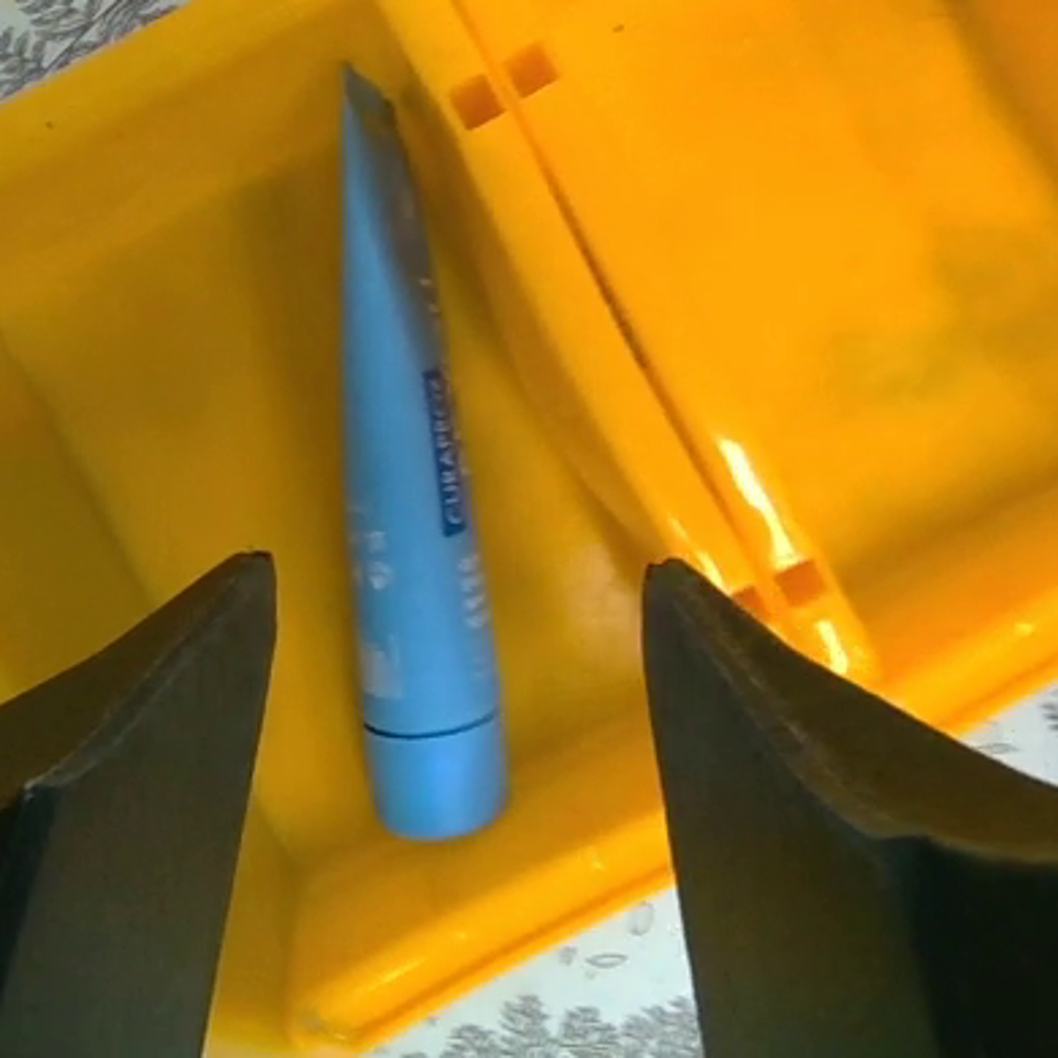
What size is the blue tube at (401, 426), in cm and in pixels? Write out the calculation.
Actual span ≈ 14.5 cm
Edges: (366, 83), (444, 836)
Span in the image = √((444 - 366)² + (836 - 83)²) = 757 px
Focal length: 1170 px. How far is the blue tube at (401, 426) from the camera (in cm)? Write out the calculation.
Depth = focal length × actual span / span in the image = 1170 × 14.5 / 757 = 22.4 cm
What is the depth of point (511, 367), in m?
0.255
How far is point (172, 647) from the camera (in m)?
0.107
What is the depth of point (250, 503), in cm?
25.6
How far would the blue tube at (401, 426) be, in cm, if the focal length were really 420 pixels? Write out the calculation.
Depth = focal length × actual span / span in the image = 420 × 14.5 / 757 = 8.0 cm
